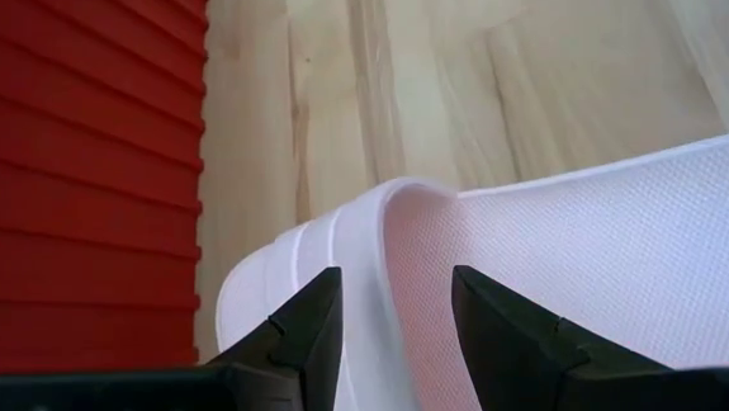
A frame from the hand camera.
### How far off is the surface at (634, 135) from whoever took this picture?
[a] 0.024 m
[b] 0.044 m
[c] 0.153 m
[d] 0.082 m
[c]

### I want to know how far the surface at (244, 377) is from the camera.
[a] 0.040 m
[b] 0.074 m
[a]

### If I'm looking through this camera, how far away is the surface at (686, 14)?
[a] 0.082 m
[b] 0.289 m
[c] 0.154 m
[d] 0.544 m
[c]

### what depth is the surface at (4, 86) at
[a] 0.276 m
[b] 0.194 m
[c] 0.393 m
[b]

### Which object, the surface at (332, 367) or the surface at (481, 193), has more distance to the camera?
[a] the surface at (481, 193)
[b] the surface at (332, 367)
[a]

